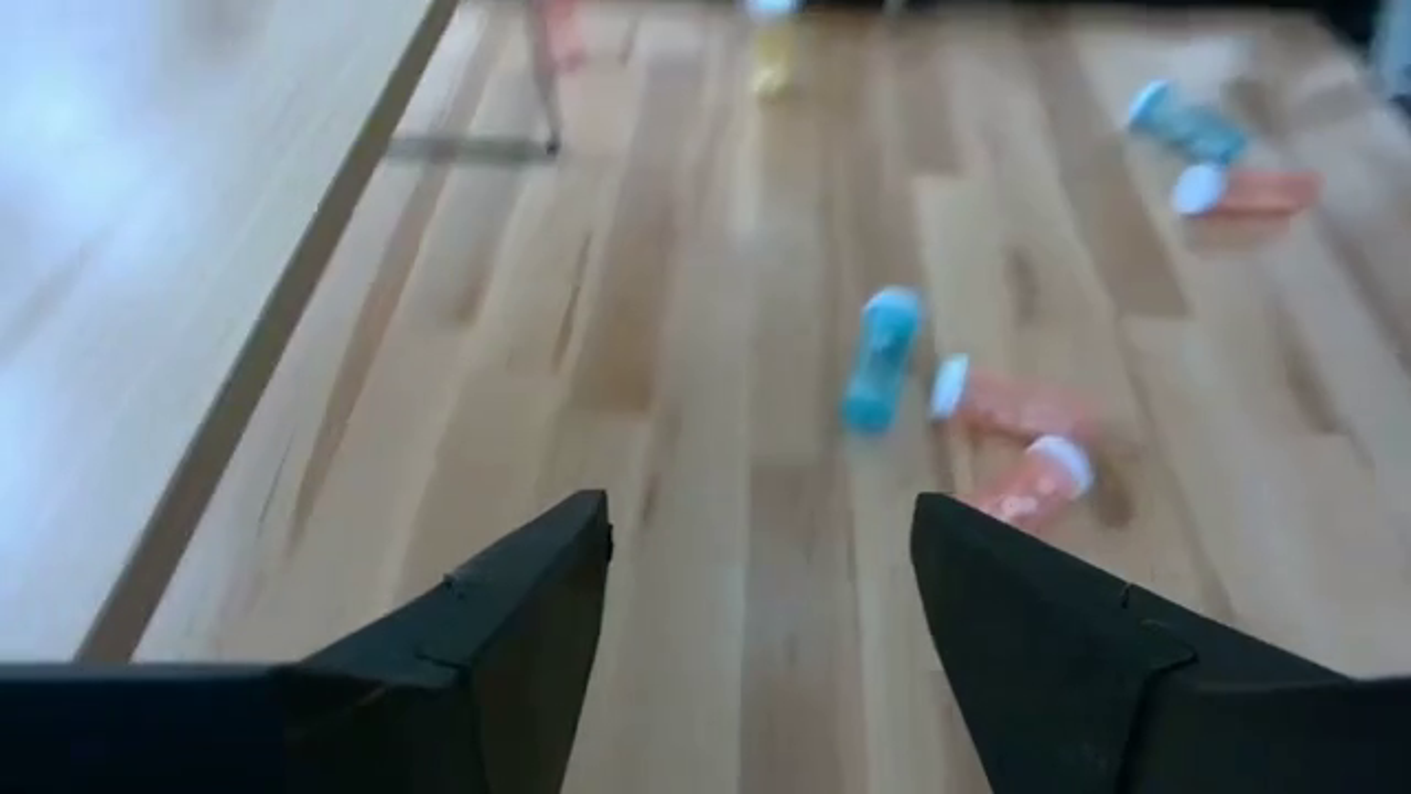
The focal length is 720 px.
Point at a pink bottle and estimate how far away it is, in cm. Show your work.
Position in the image: (1026, 497)
Edge pixels: (1016, 466), (1056, 513)
Apparent size = sqrt((1056 - 1016)^2 + (513 - 466)^2) = 62 px
Physical size: about 2.4 cm
Depth = focal length * physical size / apparent size = 720 * 2.4 / 62 = 27.9 cm
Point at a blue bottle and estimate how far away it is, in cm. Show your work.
Position in the image: (894, 307)
Edge pixels: (866, 433), (898, 287)
Apparent size = sqrt((898 - 866)^2 + (433 - 287)^2) = 149 px
Physical size: about 7.0 cm
Depth = focal length * physical size / apparent size = 720 * 7.0 / 149 = 33.8 cm
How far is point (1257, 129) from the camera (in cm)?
43.8
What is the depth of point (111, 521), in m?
0.134
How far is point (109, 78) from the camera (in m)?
0.211
